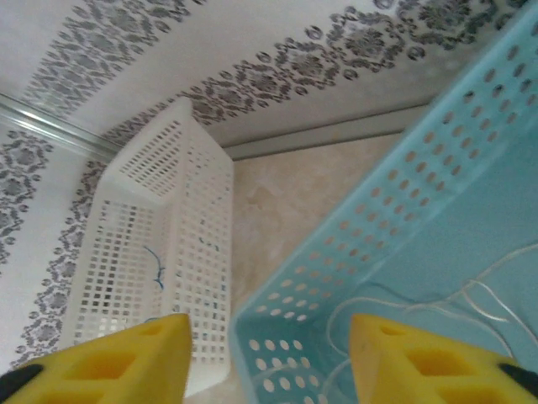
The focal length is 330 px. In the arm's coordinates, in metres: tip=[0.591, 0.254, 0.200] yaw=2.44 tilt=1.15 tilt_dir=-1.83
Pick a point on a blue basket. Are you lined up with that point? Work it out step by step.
Blue basket: pixel (438, 226)
Spot straight below the gripper: (465, 361)
Error right in the image ~ 0.007 m, ignoring height (the point only appears left of the landing spot because of the viewpoint)
Error up in the image ~ 0.090 m
Image right, in the arm's axes = (cos(yaw), sin(yaw)) = (cos(2.44), sin(2.44)) = (-0.764, 0.645)
Image up, in the arm's axes = (-sin(yaw), cos(yaw)) = (-0.645, -0.764)
Move = error right * image right + error up * image up = 0.007 * (-0.764, 0.645) + 0.090 * (-0.645, -0.764) = (-0.063, -0.064) m
New position = tip + move = (0.591, 0.254) + (-0.063, -0.064) = (0.528, 0.190) m
Length of the move = sqrt((-0.063)**2 + (-0.064)**2) = 0.090 m
Lined up (within 0.02 m)? 0.090 >= 0.02, so no
